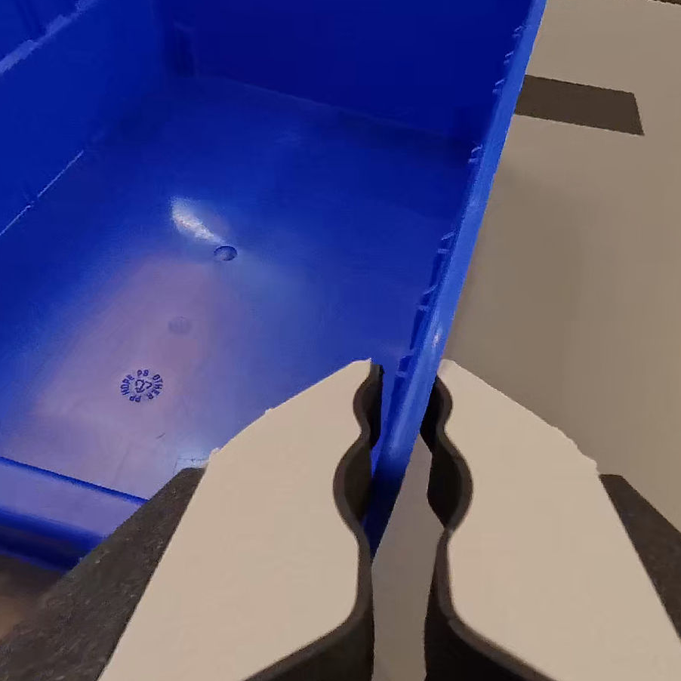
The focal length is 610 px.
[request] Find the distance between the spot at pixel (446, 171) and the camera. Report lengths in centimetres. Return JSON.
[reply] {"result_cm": 32.3}
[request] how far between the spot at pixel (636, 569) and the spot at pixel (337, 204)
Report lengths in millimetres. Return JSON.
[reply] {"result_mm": 253}
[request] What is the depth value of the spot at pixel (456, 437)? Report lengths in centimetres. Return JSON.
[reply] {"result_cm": 9.9}
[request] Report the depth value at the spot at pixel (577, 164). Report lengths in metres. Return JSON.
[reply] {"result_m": 0.342}
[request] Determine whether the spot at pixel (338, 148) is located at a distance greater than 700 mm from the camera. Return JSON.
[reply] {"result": false}
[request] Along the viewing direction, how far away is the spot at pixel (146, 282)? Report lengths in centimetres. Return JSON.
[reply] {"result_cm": 26.8}
